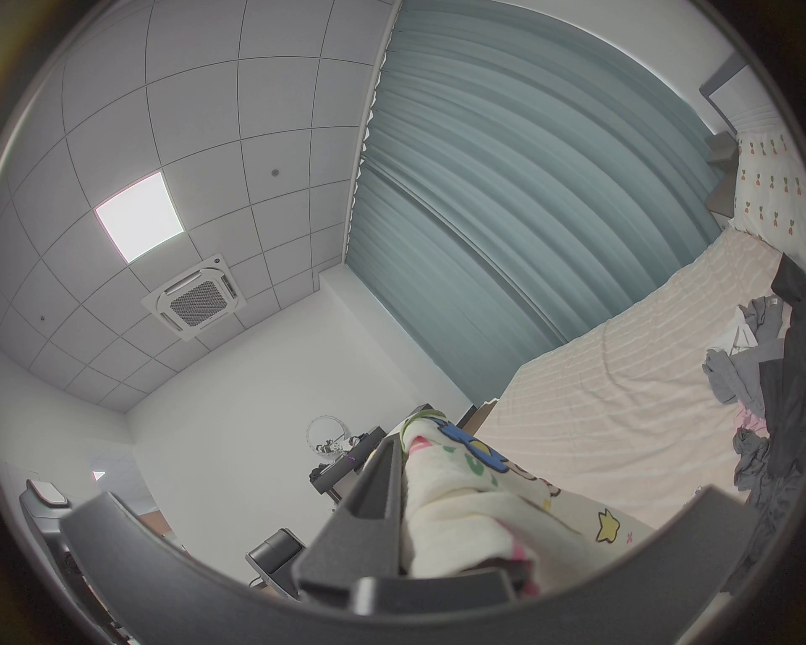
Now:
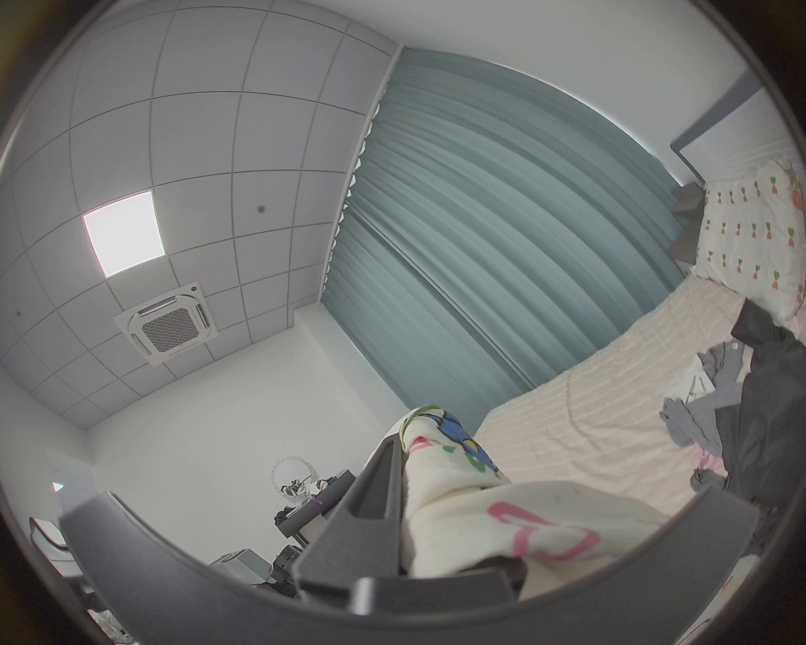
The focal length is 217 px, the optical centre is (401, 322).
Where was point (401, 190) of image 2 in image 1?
[420, 138]
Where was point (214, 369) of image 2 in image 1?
[245, 337]
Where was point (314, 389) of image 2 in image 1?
[343, 349]
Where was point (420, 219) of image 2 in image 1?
[442, 166]
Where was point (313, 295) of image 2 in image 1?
[337, 256]
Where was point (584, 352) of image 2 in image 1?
[619, 304]
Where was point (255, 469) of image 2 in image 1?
[290, 429]
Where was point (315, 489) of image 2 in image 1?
[348, 446]
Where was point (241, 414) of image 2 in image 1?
[275, 378]
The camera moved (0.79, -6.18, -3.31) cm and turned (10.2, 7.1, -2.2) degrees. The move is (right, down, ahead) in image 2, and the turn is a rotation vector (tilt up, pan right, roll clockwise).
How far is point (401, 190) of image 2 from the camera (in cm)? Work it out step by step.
In image 1: (420, 138)
Lens distortion: too large to triangulate
Depth ≈ 169.6 cm
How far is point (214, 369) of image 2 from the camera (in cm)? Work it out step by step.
In image 1: (245, 337)
Lens distortion: too large to triangulate
Depth ≈ 237.6 cm
